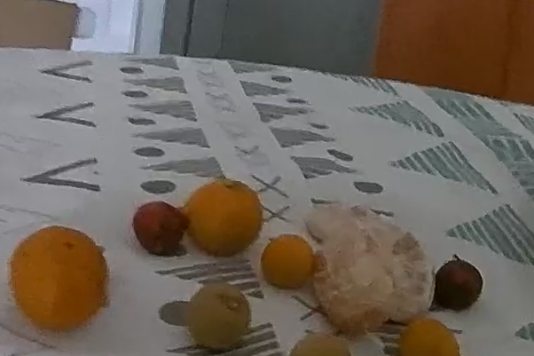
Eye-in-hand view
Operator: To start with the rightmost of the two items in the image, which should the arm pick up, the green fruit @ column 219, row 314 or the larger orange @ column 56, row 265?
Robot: the green fruit
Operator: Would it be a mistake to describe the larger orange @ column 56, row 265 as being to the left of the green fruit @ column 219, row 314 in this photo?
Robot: no
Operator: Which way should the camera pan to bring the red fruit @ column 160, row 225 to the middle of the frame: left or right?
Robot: left
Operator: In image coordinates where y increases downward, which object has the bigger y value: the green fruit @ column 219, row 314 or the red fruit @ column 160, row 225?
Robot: the green fruit
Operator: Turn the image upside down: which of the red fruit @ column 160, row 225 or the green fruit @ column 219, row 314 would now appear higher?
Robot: the green fruit
